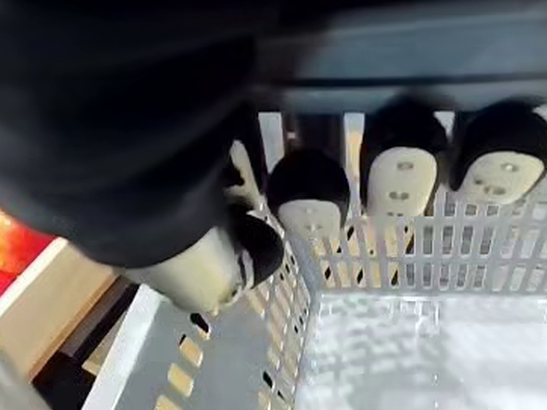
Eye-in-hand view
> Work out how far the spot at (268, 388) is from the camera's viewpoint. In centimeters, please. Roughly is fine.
30
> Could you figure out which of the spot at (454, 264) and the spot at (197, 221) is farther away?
spot at (454, 264)
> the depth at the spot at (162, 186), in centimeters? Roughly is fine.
6
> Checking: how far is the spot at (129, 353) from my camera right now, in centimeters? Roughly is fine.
18
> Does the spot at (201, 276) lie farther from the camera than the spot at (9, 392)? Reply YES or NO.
NO
